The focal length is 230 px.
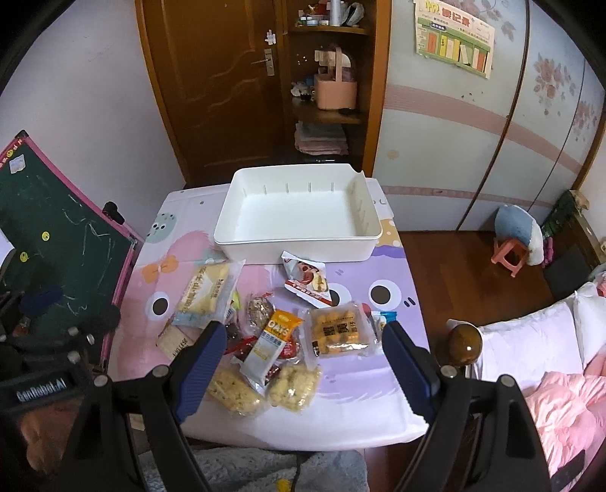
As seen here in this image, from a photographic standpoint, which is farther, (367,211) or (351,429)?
(367,211)

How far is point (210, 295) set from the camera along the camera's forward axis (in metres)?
0.387

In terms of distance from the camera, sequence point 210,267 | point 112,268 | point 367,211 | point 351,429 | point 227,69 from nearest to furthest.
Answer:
point 351,429
point 210,267
point 367,211
point 112,268
point 227,69

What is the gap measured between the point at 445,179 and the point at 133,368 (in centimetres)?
147.6

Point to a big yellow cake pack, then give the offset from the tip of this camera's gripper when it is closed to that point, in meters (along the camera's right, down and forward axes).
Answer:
(205, 293), offset (-0.181, 0.024, 0.264)

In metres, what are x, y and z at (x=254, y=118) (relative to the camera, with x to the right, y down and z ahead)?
(-0.329, -0.956, 1.319)

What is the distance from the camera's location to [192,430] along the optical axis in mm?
285

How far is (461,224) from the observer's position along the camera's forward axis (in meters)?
1.329

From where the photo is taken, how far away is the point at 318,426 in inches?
11.74

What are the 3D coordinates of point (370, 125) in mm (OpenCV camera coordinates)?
(272, -546, 796)

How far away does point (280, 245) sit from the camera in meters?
0.413

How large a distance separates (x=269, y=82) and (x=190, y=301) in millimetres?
1383

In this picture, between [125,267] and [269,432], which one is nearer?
[269,432]

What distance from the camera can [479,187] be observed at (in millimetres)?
1053

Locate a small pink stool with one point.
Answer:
[509,254]

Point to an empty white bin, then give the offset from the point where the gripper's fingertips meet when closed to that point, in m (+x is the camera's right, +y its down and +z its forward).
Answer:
(299, 216), offset (-0.011, -0.143, 0.422)

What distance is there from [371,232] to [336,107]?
762mm

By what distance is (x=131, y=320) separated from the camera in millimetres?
404

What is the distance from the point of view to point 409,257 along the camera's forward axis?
4.209 ft

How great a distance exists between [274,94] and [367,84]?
0.763m
